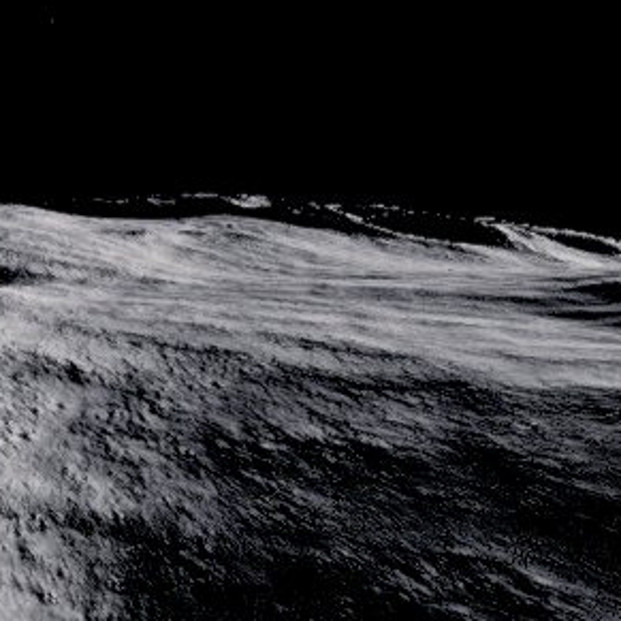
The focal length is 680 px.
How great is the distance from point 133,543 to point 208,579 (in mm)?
5813

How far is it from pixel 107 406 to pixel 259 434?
1489cm

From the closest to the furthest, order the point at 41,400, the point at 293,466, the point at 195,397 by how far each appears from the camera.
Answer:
the point at 293,466 < the point at 41,400 < the point at 195,397

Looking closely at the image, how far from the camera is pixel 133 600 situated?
39.0 meters

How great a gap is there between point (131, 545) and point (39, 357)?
122 ft

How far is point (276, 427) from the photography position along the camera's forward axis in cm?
6473

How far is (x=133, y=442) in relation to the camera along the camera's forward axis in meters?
57.1

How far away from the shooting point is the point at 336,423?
220ft

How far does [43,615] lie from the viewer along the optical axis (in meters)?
35.8

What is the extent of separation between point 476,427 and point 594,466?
10.8 metres

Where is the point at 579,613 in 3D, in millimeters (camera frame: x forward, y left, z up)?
(41353, -14022, -16650)

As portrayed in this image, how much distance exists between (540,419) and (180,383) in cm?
3556

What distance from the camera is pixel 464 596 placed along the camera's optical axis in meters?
42.2

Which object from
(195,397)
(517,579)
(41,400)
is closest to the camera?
(517,579)

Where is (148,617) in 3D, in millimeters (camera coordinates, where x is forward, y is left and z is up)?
(37906, 9392, -17548)

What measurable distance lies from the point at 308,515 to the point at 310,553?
15.4 ft

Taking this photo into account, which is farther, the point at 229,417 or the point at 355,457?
the point at 229,417

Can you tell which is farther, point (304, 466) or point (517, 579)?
point (304, 466)

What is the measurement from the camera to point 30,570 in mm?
38775

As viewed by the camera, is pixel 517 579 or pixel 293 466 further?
pixel 293 466

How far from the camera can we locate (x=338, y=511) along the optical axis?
5090 cm

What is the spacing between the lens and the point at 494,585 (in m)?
43.4

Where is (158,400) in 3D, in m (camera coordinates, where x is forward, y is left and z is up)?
(67.64, 15.70, -9.31)
